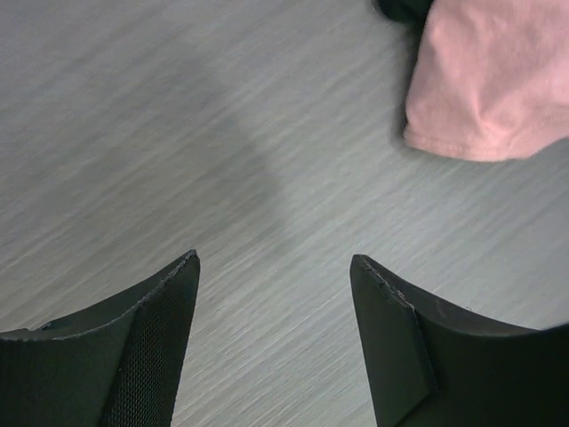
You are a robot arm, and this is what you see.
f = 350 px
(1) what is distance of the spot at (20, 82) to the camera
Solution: 21.5 centimetres
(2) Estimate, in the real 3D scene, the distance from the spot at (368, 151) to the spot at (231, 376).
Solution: 20.1 centimetres
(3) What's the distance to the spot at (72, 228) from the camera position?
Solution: 23.2 centimetres
